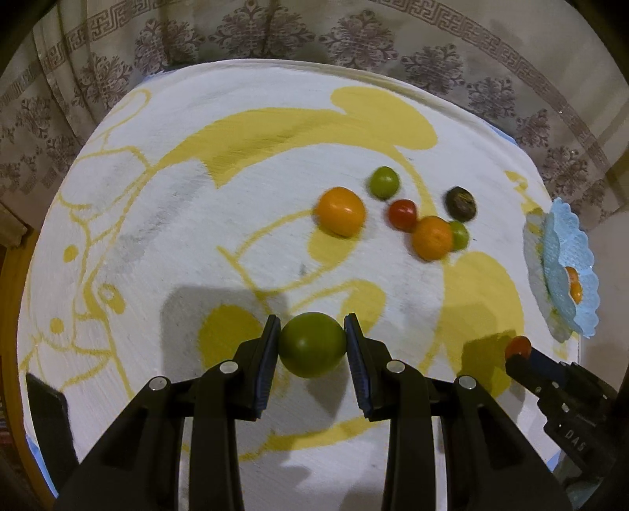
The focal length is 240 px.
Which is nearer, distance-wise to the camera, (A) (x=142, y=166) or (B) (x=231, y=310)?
(B) (x=231, y=310)

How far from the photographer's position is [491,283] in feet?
0.684

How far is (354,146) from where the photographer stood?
23.6 cm

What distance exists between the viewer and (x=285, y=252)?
18.8cm

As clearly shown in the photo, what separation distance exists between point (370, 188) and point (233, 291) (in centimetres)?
14.9

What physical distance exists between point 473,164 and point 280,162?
10.50 inches

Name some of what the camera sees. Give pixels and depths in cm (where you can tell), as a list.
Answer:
- green tomato (313, 344): 9.9 cm
- patterned brown undercloth (354, 43)

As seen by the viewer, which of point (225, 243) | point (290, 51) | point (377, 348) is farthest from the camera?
point (290, 51)

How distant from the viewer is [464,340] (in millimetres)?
185

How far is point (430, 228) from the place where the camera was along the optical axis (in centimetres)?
18.4

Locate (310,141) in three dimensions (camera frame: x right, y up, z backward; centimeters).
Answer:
(-0.2, 12.1, -22.9)

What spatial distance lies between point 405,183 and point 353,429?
0.765ft

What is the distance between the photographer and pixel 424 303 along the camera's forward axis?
192 millimetres

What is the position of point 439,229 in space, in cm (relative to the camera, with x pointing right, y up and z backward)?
(10.7, 2.5, -18.3)

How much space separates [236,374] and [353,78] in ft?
1.314

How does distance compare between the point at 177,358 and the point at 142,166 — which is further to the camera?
the point at 142,166

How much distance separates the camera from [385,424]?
154 millimetres

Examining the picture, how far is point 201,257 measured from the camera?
0.569ft
